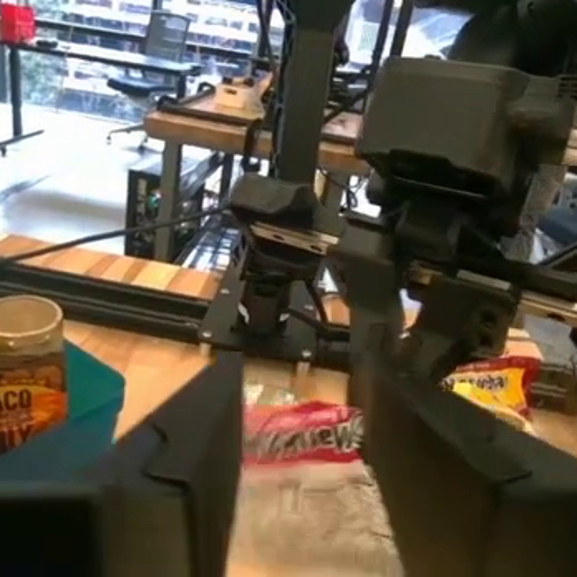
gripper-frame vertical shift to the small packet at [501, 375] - Down by 18.4 cm.
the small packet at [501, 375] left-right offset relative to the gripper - Right by 20.3 cm.
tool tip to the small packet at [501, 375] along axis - 32.3 cm.
